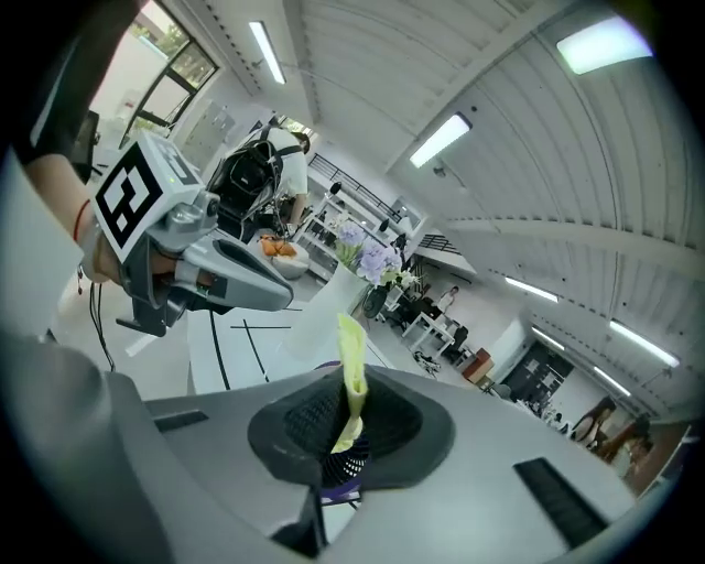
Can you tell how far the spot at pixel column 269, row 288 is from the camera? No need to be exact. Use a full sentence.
The depth of the spot at pixel column 269, row 288 is 14 cm.
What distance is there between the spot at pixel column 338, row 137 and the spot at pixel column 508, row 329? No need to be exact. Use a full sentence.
The 3D distance between the spot at pixel column 338, row 137 and the spot at pixel column 508, row 329 comes to 649 cm.
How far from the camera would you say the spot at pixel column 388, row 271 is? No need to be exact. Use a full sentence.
The distance from the camera to the spot at pixel column 388, row 271 is 35 cm.
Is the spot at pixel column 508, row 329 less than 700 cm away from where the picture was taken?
yep
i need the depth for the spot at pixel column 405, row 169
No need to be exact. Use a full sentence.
The distance between the lens and the spot at pixel column 405, row 169 is 283 cm.
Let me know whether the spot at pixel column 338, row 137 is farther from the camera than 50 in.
yep
